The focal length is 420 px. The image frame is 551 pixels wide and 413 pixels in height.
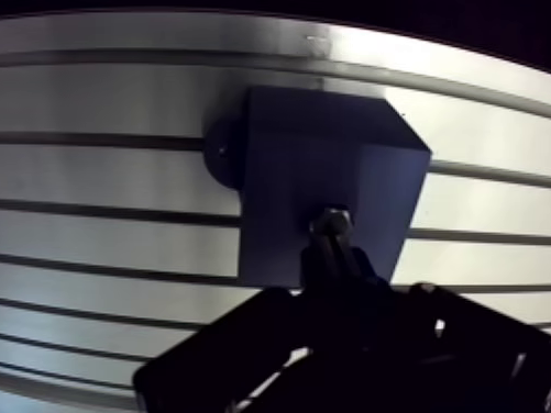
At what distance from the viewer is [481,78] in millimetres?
215

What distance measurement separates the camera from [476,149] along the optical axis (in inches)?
9.41

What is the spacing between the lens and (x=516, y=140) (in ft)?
0.774

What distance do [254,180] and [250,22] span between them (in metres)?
0.088

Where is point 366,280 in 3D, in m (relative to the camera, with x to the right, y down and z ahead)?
(0.031, 0.025, 0.139)

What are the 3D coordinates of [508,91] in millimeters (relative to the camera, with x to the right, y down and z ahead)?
(141, -69, 219)

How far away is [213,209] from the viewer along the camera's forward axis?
0.254 metres

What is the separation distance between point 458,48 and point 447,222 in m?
0.115

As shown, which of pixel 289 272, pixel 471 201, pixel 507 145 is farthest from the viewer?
pixel 471 201

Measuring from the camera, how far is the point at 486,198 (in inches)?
10.18

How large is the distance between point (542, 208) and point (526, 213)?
0.052 ft

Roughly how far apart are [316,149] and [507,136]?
152mm

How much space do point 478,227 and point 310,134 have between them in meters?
0.174

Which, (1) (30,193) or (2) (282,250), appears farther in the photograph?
(1) (30,193)

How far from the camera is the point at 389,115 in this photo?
0.194m

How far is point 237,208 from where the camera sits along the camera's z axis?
255 millimetres

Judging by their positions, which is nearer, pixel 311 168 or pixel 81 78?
pixel 311 168

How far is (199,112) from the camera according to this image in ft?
0.727

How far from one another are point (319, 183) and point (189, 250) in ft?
0.433

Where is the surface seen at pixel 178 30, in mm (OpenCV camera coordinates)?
(-48, -90, 197)

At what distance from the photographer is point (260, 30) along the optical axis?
199mm

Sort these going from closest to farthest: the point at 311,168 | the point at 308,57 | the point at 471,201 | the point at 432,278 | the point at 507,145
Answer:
the point at 311,168, the point at 308,57, the point at 507,145, the point at 471,201, the point at 432,278

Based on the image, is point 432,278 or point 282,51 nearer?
point 282,51
